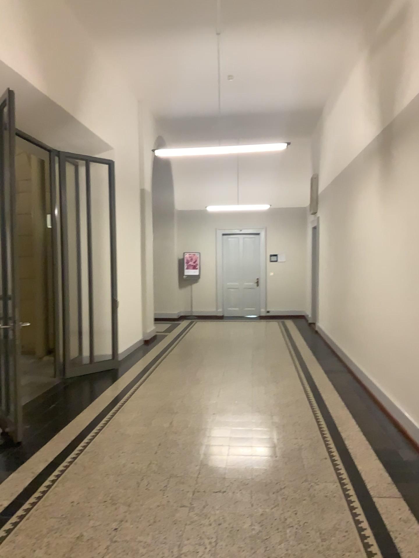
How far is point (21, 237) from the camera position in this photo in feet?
13.7

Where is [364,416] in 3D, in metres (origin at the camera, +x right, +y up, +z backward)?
(1.54, -1.42, -4.60)

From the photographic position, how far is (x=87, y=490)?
10.6 ft

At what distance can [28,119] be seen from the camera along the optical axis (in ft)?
15.0

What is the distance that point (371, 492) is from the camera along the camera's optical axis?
318 cm

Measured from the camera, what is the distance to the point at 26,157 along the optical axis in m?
4.43

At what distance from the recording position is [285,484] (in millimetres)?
3287

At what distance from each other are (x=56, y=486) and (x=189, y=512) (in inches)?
40.1

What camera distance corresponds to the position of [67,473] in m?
3.49

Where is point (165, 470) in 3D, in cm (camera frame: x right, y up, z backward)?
(-32, -149, -350)

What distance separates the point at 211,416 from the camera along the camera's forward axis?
4.65 m

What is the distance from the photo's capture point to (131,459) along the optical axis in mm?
3701

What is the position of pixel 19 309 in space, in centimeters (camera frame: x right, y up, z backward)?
(-173, -34, -428)

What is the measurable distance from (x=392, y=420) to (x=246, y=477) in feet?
6.09

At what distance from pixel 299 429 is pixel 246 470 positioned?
3.22 ft
